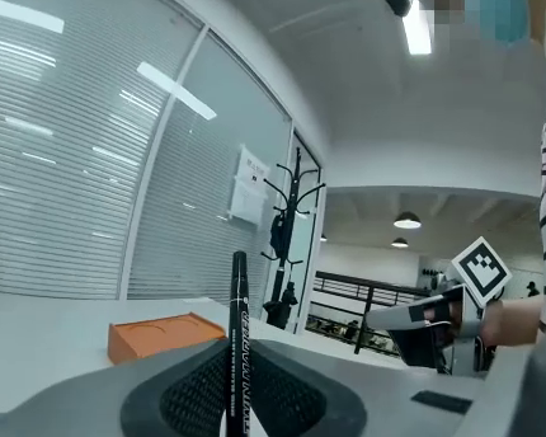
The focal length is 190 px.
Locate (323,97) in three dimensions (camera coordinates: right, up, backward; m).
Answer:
(0.775, 1.788, -2.695)

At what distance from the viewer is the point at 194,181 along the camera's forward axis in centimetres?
93.9

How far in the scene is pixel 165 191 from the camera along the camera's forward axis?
798mm

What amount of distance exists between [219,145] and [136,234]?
2.253 ft

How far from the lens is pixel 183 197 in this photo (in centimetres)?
88.2

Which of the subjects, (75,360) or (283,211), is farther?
(283,211)

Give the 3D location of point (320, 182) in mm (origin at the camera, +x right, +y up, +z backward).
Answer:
(647, 494, -2651)

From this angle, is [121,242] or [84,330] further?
[121,242]

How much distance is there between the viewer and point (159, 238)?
76.8cm

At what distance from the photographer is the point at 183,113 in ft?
2.858

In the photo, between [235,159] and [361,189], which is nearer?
[235,159]

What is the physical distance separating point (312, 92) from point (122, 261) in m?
2.778

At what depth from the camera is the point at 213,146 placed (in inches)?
41.14

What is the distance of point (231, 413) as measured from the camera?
6.6 cm

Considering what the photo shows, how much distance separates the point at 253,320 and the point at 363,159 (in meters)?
2.530

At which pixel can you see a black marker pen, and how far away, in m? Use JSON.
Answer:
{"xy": [239, 302], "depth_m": 0.103}

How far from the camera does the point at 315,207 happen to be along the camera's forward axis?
2559 mm

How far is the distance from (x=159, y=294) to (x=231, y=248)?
1.720 feet
